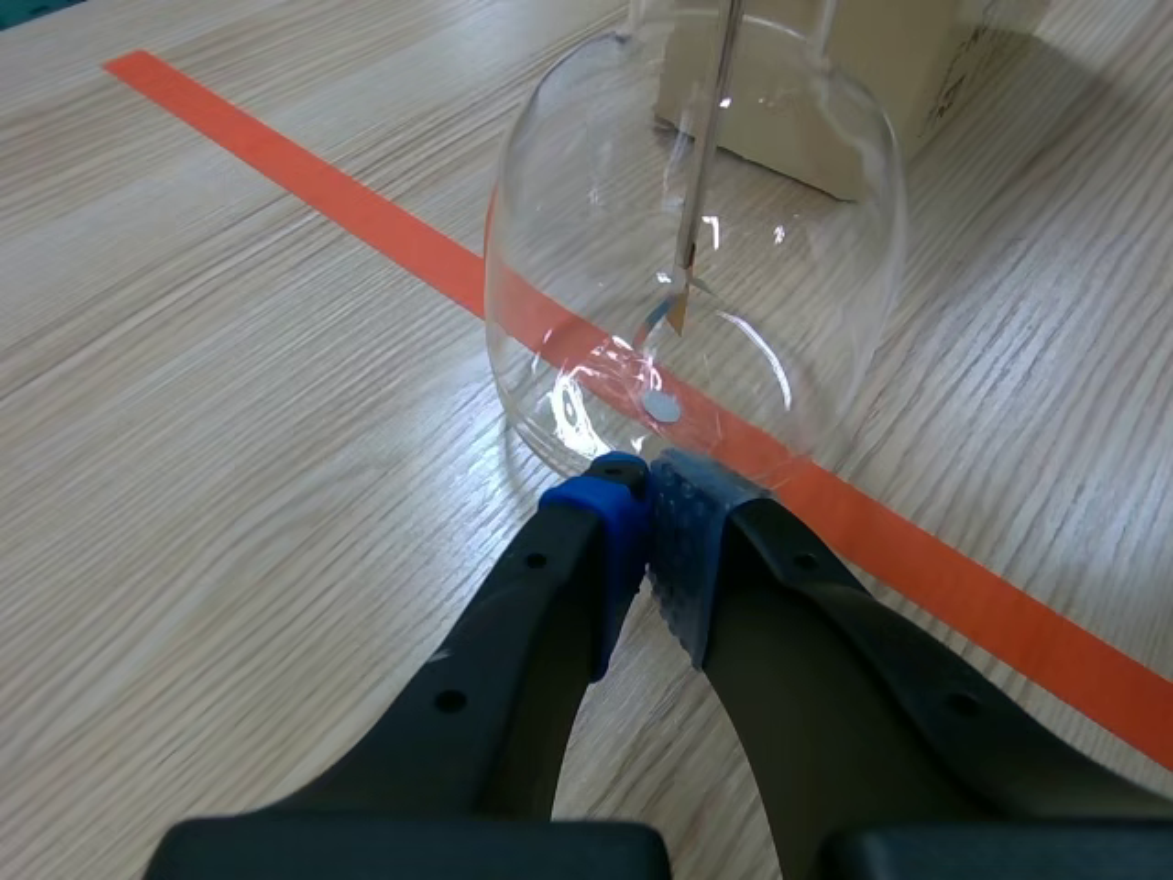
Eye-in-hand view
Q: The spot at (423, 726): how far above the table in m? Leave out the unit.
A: 0.082
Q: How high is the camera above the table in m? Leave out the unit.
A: 0.161
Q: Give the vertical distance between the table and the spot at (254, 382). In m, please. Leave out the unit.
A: 0.000
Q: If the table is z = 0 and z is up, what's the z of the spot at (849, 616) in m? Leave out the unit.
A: 0.072
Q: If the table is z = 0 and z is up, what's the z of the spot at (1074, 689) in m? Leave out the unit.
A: 0.000
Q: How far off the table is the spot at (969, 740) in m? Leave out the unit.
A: 0.084
